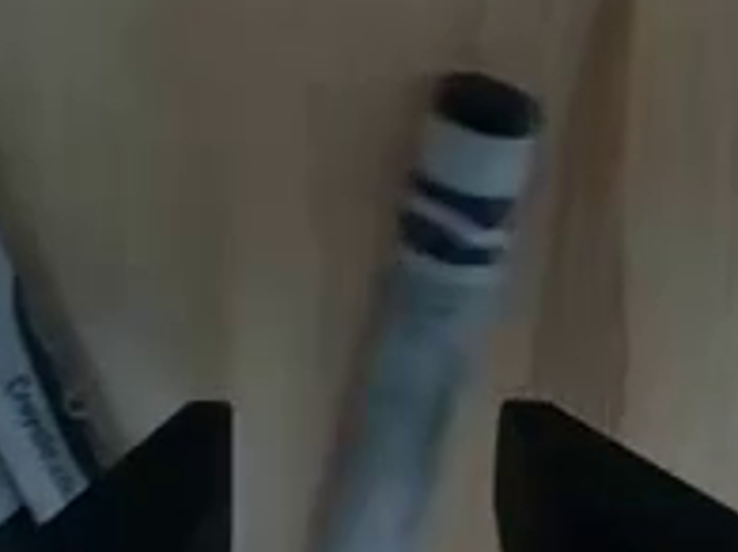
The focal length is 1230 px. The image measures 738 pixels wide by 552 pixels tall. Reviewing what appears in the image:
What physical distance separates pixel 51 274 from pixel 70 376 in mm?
10

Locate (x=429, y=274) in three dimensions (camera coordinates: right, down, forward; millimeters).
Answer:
(5, 0, 106)

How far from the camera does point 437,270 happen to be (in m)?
0.106

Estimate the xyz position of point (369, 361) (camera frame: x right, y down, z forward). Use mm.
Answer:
(0, 8, 112)

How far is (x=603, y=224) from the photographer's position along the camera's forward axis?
4.37 inches

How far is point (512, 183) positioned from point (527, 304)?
1.5cm

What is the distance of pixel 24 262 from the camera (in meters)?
0.105

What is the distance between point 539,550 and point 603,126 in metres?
0.036

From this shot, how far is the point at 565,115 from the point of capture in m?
0.106

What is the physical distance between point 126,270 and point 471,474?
0.130 ft

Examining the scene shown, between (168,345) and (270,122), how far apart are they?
0.91 inches

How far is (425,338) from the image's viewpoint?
10.8cm

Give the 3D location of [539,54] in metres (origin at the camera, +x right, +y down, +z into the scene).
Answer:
(0.014, -0.018, 0.103)

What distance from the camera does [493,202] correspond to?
4.07 inches

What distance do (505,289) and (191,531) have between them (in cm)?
4.4

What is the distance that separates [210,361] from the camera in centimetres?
11.2

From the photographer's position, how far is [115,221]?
0.105m

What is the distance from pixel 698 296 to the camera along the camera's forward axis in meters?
0.116
